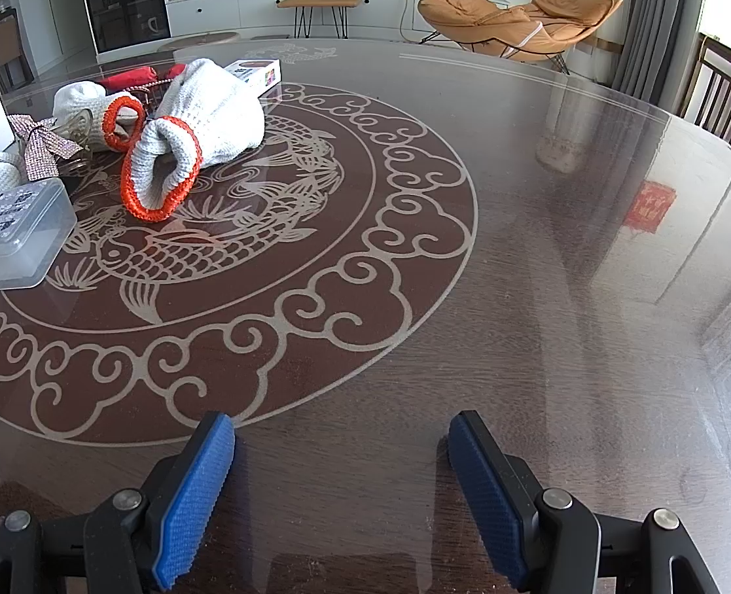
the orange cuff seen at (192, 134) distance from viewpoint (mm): 171
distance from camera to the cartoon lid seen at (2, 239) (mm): 134
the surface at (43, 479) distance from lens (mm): 98
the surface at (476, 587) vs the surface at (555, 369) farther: surface at (555, 369)
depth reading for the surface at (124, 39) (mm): 2367
